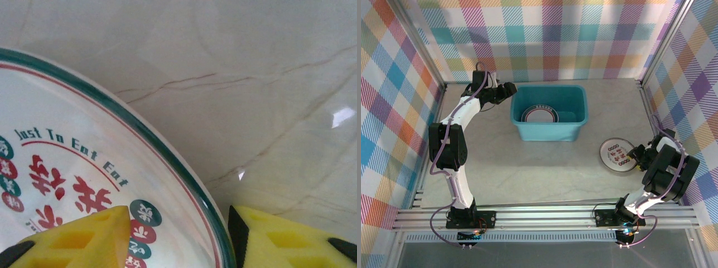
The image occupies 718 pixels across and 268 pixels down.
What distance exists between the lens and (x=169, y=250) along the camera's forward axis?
0.335ft

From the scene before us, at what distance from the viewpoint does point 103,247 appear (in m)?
0.06

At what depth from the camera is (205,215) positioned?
7.5cm

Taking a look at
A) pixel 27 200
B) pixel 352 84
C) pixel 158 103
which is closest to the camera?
pixel 352 84

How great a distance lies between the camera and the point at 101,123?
0.254ft

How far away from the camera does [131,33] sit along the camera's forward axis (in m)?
0.07

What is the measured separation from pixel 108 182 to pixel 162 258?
0.05 meters

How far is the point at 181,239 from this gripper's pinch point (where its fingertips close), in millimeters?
10

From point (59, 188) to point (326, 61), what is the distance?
123 millimetres

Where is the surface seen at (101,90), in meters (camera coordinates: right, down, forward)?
(-0.029, -0.017, 0.085)

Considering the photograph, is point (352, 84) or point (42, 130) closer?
point (352, 84)

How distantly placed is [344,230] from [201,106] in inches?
2.72

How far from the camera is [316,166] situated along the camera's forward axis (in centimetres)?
7.3

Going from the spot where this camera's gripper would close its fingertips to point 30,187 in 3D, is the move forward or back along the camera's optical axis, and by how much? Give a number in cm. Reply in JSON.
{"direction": "forward", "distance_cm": 2.9}

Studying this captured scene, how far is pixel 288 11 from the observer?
58 millimetres

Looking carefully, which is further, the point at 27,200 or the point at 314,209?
the point at 27,200

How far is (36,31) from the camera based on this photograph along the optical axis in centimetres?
8.4

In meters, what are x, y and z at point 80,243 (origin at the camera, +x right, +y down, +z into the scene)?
(-0.031, 0.036, 0.072)

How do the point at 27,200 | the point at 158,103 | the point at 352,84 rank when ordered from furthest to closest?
1. the point at 27,200
2. the point at 158,103
3. the point at 352,84

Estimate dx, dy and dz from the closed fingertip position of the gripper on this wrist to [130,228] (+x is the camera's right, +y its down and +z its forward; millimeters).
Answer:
(-21, 6, 3)

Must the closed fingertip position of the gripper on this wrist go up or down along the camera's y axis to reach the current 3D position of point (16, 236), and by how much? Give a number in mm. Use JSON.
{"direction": "down", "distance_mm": 36}

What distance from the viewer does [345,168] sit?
0.07 metres

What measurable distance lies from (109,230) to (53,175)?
0.06m

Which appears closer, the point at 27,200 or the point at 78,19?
the point at 78,19

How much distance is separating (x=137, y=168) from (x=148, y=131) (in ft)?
0.06

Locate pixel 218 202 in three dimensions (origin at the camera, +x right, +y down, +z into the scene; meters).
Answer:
(0.018, 0.028, 0.092)

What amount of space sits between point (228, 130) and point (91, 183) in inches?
2.59
